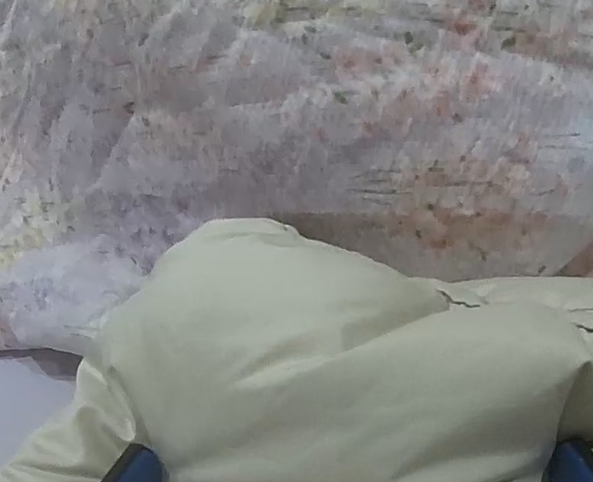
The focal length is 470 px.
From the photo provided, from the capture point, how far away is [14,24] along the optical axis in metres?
0.19

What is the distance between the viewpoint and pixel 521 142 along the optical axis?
131 mm

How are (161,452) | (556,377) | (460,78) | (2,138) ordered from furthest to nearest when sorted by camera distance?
(2,138) → (460,78) → (161,452) → (556,377)

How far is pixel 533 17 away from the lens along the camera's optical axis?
0.416 feet

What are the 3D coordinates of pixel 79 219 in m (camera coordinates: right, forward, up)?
(-0.101, 0.202, 0.013)

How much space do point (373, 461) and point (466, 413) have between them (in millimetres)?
23

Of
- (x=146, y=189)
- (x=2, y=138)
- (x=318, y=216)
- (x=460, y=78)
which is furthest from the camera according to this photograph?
(x=2, y=138)

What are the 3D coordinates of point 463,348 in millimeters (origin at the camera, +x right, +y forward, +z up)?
(35, 92, -22)

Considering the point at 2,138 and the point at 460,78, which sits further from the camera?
the point at 2,138

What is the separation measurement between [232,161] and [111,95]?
6.4 centimetres

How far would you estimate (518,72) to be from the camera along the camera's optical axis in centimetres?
13.0

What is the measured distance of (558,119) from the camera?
0.13 m

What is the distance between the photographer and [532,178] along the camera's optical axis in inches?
5.14

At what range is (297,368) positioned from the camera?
0.10m

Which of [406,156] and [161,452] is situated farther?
[406,156]

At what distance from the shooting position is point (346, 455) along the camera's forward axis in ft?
0.31

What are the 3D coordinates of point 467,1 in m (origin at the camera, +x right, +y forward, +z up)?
(0.052, 0.131, 0.080)

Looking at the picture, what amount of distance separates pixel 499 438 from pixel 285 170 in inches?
4.19

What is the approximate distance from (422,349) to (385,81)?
8.8 centimetres

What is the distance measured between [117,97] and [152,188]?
1.63 inches

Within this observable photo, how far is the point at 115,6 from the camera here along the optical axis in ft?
0.53

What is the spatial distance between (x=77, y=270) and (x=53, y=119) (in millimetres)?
72

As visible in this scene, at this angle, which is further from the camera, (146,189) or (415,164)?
(146,189)
